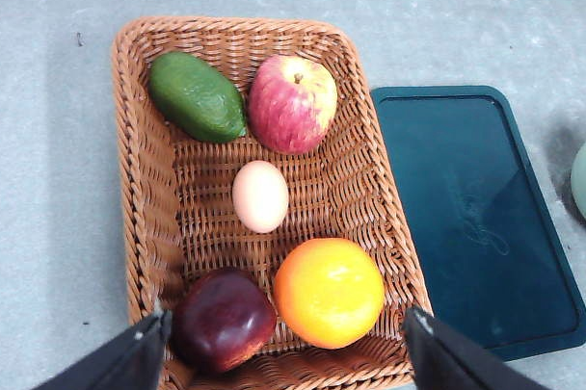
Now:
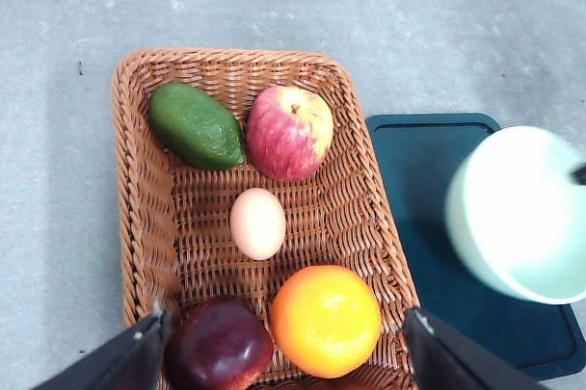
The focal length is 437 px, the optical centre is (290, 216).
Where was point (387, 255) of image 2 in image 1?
[391, 228]
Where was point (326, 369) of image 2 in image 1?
[328, 339]
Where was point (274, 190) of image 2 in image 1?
[276, 163]
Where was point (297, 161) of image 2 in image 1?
[300, 132]
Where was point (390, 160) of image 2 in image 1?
[395, 133]
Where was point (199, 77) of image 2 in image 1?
[200, 47]
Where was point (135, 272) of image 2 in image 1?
[137, 243]
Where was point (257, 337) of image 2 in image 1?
[260, 308]
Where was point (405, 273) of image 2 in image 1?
[409, 245]
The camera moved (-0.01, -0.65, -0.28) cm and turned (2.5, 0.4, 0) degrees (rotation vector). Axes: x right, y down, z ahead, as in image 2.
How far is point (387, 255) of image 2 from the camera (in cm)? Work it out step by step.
In image 1: (391, 228)
Lens distortion: small
Corrected for the turn = (391, 228) rotated by (-2.5, -0.4, 0) degrees = (388, 247)
Parallax in y = 247 − 255 = -8 px, too small to triangulate
Depth ≈ 32.9 cm
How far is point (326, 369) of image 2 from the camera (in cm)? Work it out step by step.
In image 1: (328, 339)
Lens distortion: small
Corrected for the turn = (328, 339) rotated by (-2.5, -0.4, 0) degrees = (325, 360)
Parallax in y = 360 − 369 = -9 px, too small to triangulate
Depth ≈ 28.8 cm
